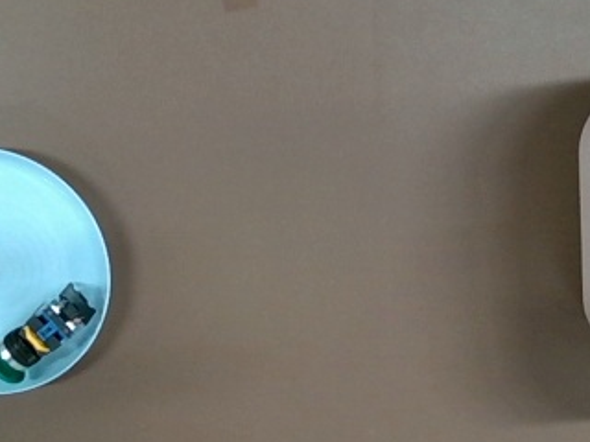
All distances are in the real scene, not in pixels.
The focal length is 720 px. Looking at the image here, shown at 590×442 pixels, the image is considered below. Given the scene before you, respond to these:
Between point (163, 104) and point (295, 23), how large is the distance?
0.11 metres

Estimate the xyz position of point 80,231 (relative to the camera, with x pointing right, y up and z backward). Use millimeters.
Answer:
(-158, -8, -517)

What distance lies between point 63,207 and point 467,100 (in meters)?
0.30

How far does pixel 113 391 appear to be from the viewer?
1.770 feet

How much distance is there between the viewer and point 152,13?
50.0 centimetres

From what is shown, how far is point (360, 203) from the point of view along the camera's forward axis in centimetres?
52.5

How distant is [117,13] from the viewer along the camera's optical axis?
0.50 metres

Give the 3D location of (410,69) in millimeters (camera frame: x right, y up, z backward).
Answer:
(80, 106, -512)

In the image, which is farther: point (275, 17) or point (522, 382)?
point (522, 382)

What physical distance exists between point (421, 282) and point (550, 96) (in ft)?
0.53

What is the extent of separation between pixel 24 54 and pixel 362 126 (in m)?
0.24

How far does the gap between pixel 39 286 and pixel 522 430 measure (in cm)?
38.5

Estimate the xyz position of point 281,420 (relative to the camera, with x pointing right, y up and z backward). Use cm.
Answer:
(-1.1, -15.5, -54.8)

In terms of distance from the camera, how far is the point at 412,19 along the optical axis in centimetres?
50.7

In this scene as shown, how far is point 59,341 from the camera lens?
0.50 metres

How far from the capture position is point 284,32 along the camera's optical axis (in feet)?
1.66

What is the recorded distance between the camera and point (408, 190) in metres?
0.53

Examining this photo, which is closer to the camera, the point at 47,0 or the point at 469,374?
the point at 47,0

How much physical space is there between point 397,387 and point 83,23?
35.3cm

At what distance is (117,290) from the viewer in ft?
1.73

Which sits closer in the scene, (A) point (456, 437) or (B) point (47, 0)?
(B) point (47, 0)
